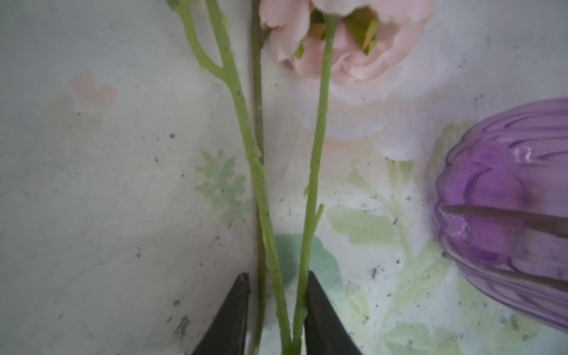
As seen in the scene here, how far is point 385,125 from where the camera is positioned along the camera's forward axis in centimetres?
11.6

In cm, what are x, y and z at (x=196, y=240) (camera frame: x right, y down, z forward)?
(-3.8, 3.1, 9.3)

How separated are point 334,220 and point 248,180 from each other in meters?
0.051

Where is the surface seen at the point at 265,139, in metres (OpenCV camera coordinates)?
(-0.006, -0.015, 0.100)

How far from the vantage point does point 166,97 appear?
90 millimetres

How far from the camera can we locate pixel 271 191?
0.331ft

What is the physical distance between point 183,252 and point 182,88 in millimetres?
71

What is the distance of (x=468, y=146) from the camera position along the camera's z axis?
0.113 m

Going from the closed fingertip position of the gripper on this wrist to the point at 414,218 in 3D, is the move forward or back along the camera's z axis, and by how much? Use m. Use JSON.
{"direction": "forward", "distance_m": 0.027}

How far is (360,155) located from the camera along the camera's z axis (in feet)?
0.369

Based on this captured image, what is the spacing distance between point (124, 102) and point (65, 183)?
39 millimetres

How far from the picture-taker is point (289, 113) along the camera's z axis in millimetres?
103

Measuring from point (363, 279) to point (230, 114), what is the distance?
0.112m

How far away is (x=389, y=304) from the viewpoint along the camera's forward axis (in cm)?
11.8

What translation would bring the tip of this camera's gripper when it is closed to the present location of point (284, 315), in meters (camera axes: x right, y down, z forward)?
(0.004, 0.014, 0.002)

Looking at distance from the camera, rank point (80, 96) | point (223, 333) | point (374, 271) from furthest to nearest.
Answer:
point (374, 271)
point (80, 96)
point (223, 333)

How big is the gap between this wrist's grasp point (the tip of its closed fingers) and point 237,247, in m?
0.025

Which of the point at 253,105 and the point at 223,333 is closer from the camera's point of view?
the point at 223,333

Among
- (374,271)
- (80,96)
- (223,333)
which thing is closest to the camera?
(223,333)

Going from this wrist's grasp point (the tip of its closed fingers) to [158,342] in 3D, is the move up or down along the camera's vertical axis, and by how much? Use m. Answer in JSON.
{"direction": "down", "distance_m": 0.022}

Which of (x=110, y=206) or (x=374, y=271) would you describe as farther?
(x=374, y=271)

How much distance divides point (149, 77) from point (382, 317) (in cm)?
17.1

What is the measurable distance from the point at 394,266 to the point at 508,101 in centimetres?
13.6

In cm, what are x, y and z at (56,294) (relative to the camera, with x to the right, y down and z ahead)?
(-9.0, 4.7, 8.1)

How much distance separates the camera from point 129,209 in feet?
0.285

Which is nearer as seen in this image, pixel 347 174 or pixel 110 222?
pixel 110 222

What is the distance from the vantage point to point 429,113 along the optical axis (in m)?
0.123
